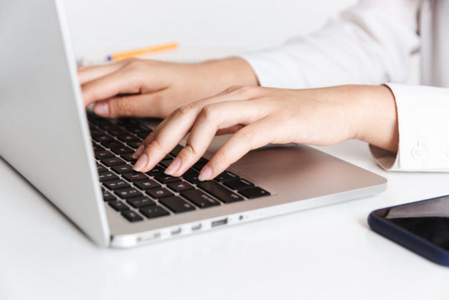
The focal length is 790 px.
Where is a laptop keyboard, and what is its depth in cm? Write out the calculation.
Location: (156, 182)
Opposite edges: (95, 156), (268, 195)
Span in pixels = sqrt((268 - 95)^2 + (195 - 156)^2) = 177 px
Real span: about 12.8 cm
Distance = focal length * real span / span in pixels = 790 * 12.8 / 177 = 57.1 cm
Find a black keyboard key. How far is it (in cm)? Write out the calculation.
Location: (220, 191)
Opposite edges: (198, 182), (241, 200)
Span in pixels = sqrt((241 - 198)^2 + (200 - 182)^2) = 47 px
Real span: about 3.3 cm
Distance = focal length * real span / span in pixels = 790 * 3.3 / 47 = 55.5 cm
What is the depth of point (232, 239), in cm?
52.9
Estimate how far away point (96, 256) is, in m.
0.504
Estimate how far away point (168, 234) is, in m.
0.513
